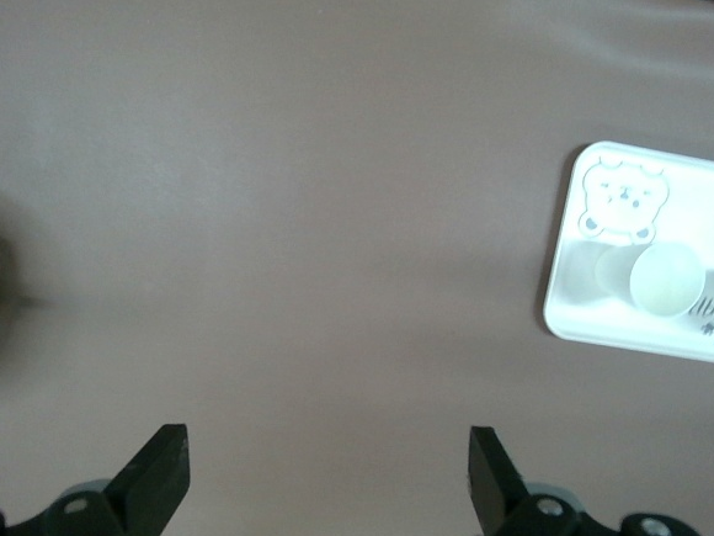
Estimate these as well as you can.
1. Estimate how far the tray at x=712, y=205 lies from the point at x=40, y=159 in the physical scene.
(A) 74.1 centimetres (B) 161.4 centimetres
A
2. Estimate how far the point at x=158, y=316 lies from the point at x=278, y=181 in the physical scene.
(A) 5.0 centimetres (B) 2.5 centimetres (C) 10.0 centimetres (D) 19.7 centimetres
D
3. Estimate how far the point at x=112, y=370 lies from the point at x=638, y=270 in the physical scene.
(A) 26.5 centimetres (B) 55.8 centimetres
B
4. Estimate how far the point at x=312, y=370 lies from the point at x=267, y=192 in the physical scene.
(A) 36.3 centimetres (B) 11.3 centimetres (C) 65.0 centimetres (D) 20.2 centimetres
D
5. The point at x=638, y=270 and the tray at x=712, y=205: which is further from the camera?
(A) the tray at x=712, y=205 (B) the point at x=638, y=270
A
6. Is the point at x=112, y=370 out past 30 centimetres from the camera?
(A) Yes (B) No
A
7. Need depth of the point at x=158, y=316 from the camera.
(A) 19.3 centimetres (B) 85.7 centimetres (C) 52.1 centimetres (D) 31.7 centimetres
C
